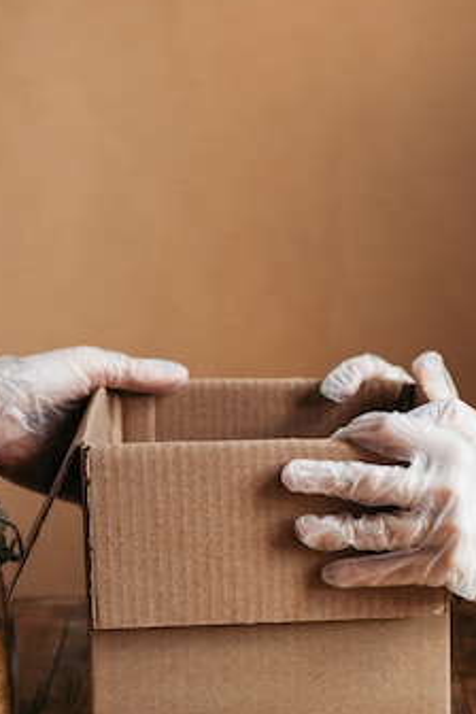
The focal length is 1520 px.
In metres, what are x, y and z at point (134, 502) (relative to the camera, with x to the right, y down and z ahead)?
(-0.07, 0.10, 1.07)

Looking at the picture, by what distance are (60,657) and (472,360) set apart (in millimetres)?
607

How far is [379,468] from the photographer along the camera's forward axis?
3.49 ft

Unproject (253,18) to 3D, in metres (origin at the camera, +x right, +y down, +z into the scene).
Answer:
(0.02, -0.39, 1.76)

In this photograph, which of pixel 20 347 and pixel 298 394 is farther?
pixel 20 347

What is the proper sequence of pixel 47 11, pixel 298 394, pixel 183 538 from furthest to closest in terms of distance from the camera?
pixel 47 11 → pixel 298 394 → pixel 183 538

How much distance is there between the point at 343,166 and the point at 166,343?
29 cm

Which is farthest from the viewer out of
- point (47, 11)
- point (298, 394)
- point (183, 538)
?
point (47, 11)

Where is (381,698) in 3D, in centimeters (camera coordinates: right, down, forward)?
(11, 25, 112)

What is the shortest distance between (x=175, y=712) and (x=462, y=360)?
2.59ft

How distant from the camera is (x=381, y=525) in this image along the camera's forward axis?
107 cm

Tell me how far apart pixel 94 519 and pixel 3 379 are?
339 mm

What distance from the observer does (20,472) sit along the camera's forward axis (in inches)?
56.4

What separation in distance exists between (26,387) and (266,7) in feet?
2.02

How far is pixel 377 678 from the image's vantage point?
111cm

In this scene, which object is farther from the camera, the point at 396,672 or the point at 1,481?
the point at 1,481

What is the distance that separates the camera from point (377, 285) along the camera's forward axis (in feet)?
5.85

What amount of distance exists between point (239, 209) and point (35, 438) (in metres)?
0.49

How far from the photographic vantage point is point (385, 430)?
3.53ft

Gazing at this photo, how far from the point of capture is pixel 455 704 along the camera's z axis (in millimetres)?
1372

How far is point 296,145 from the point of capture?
177 cm

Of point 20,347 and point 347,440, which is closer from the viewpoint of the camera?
point 347,440

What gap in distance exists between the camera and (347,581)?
1071 mm
